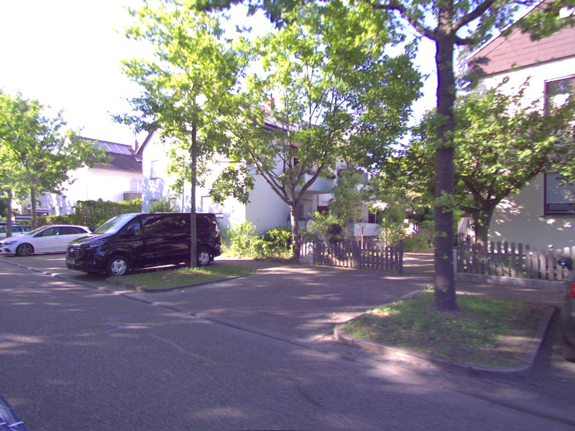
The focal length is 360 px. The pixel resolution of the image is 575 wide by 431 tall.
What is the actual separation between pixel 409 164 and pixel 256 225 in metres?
9.69

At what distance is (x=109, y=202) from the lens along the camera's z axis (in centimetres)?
3481

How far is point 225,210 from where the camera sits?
20143mm

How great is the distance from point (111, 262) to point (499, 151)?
34.5 feet

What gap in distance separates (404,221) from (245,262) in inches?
427

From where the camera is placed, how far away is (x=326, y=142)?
12543mm

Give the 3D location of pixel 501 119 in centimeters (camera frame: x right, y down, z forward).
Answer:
(490, -214, 847)

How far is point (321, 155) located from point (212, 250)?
517 cm

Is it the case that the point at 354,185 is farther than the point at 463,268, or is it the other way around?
the point at 354,185

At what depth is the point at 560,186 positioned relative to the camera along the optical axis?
10.9 m

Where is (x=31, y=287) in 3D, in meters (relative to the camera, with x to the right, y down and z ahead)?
(-6.35, 1.75, 8.60)

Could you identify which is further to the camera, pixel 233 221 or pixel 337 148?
pixel 233 221

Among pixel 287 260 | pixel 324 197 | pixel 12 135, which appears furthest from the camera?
pixel 324 197

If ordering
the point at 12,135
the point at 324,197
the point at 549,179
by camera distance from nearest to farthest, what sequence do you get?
the point at 549,179
the point at 12,135
the point at 324,197

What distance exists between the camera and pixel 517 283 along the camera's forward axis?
8.92 m

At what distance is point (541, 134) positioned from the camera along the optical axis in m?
9.74

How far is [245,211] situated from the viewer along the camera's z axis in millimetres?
19170

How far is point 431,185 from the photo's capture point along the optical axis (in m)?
12.4

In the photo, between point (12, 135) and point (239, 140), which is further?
point (12, 135)

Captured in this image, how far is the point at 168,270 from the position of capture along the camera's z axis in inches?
482

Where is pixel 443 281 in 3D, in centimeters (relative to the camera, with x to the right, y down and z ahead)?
(398, 165, 939)

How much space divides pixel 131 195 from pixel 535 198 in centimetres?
3328

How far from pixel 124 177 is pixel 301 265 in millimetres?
29566
